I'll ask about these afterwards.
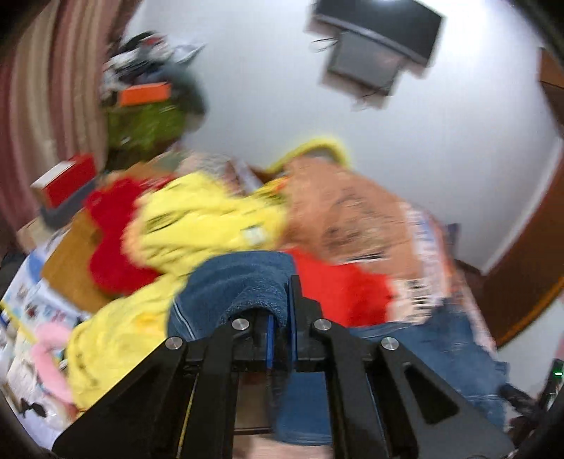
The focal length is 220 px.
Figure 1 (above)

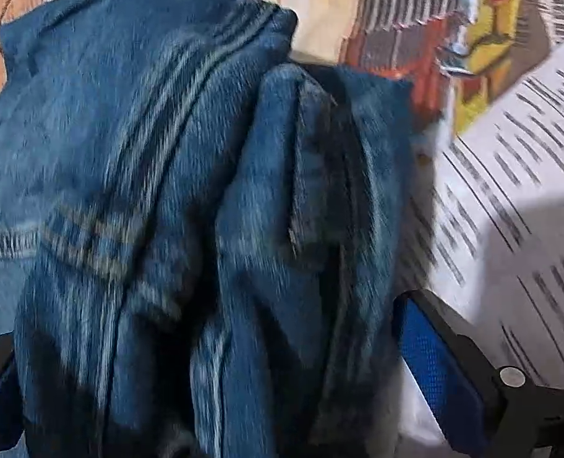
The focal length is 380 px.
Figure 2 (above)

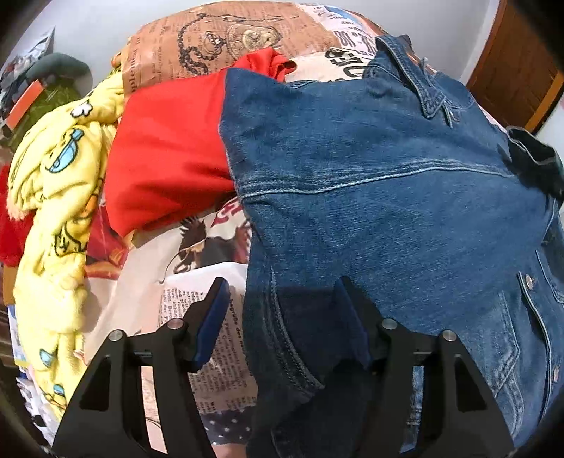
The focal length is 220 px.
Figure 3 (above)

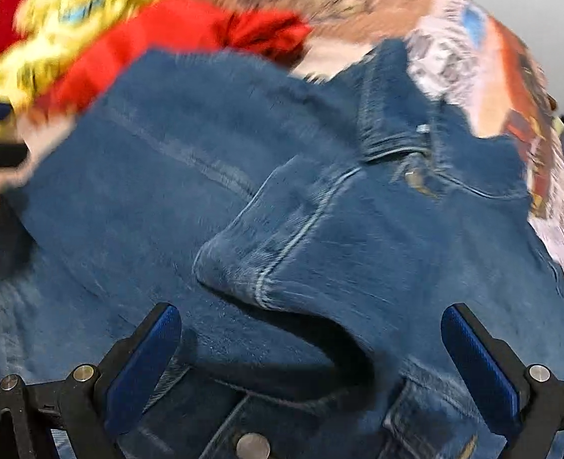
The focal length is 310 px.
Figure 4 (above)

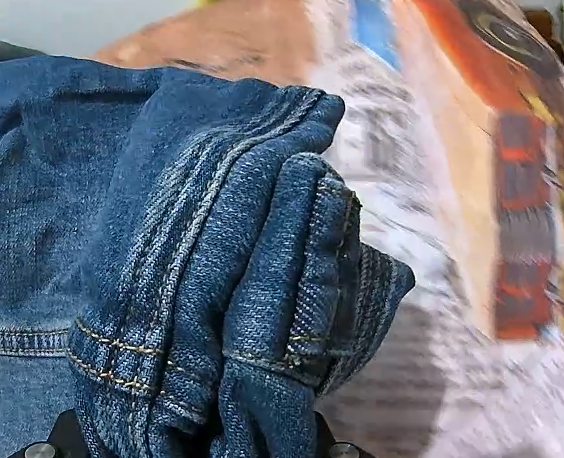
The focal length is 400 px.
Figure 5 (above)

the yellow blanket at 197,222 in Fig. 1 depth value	34.3 cm
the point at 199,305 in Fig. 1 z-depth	12.9 cm
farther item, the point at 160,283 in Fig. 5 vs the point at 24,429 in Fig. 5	The point at 24,429 in Fig. 5
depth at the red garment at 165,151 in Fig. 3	16.8 cm
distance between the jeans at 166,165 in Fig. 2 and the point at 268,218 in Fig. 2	2.5 cm
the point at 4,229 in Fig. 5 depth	14.5 cm
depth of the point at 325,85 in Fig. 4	21.6 cm
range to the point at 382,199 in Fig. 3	12.2 cm
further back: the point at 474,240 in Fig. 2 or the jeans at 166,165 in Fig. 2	The point at 474,240 in Fig. 2
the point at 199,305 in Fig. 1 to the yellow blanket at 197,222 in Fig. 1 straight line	23.9 cm
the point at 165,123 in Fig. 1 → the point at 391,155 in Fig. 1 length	142.9 cm
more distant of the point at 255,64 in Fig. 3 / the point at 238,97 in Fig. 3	The point at 255,64 in Fig. 3
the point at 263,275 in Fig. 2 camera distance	8.0 cm
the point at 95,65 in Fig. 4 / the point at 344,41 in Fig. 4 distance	29.3 cm
